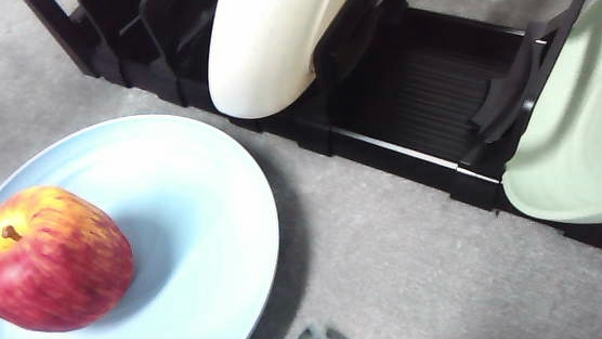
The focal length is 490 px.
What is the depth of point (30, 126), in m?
0.361
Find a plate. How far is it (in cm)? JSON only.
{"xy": [193, 256], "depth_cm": 28.1}
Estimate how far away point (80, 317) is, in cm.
24.0
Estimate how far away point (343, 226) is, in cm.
27.8
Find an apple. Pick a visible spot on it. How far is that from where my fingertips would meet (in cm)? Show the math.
Where the fingertips would meet: at (319, 337), depth ≈ 13.4 cm
Apple: at (47, 260), depth ≈ 22.0 cm
Forward = object depth − fingertip depth = 22.0 − 13.4 = 8.6 cm
Right of the fingertips ≈ -12.2 cm
Down from the fingertips ≈ -1.8 cm
Straight-line distance = √(forward² + right² + down²) = √(8.6² + (-12.2)² + (-1.8)²) = 15.0 cm
